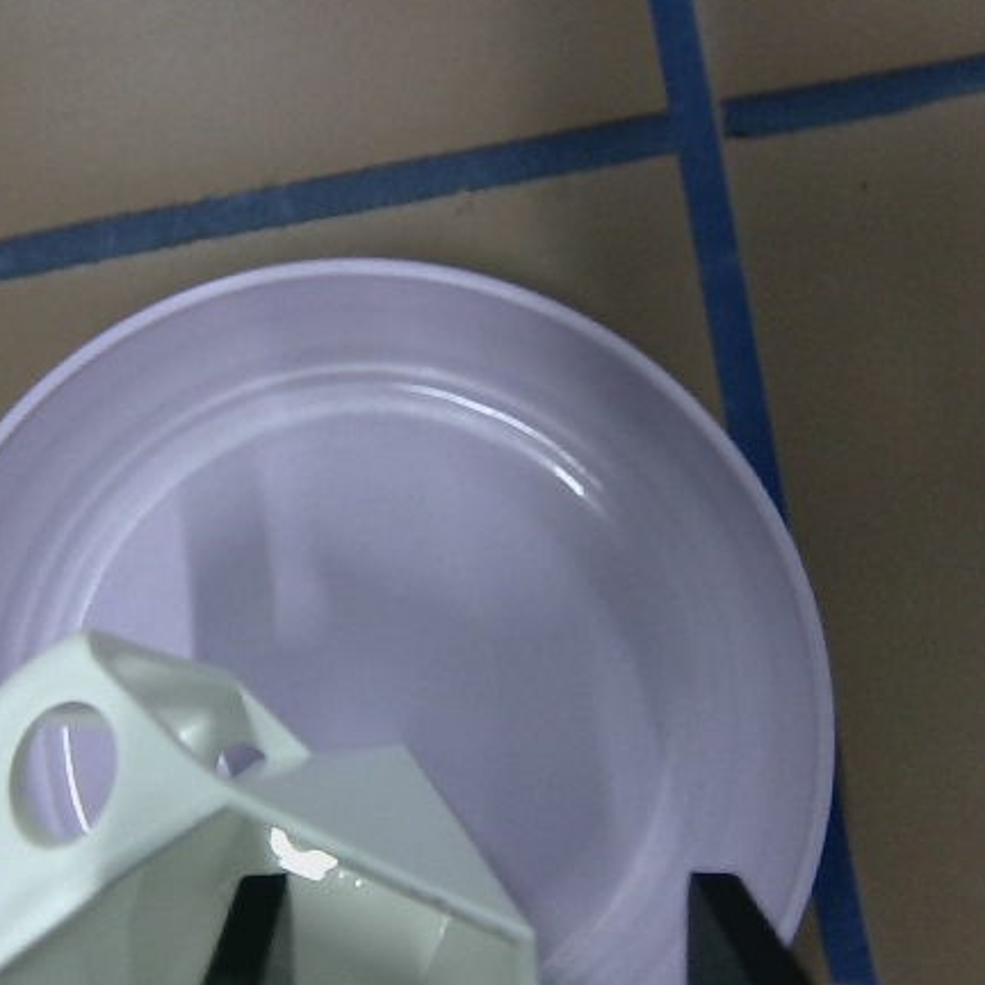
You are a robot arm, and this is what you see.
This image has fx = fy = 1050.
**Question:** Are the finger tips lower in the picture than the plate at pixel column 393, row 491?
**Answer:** Yes.

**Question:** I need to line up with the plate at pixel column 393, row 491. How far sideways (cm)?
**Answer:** 1.8 centimeters left.

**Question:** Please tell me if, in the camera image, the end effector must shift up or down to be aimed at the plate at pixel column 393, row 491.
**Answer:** Move the hand up.

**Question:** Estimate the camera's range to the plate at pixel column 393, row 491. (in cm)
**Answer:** Roughly 23.9 centimeters from the viewpoint.

